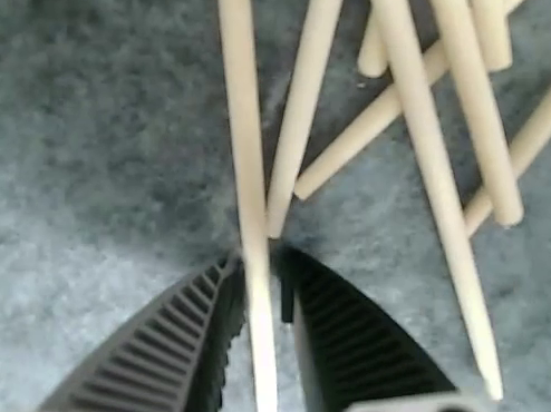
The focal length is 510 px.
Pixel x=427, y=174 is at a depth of 11.3 cm.
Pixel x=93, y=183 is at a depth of 12.0 cm.
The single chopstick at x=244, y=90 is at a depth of 10.4 cm.
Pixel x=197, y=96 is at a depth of 11.1 cm.
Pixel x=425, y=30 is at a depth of 10.5 cm.
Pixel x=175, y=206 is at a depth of 12.5 cm.
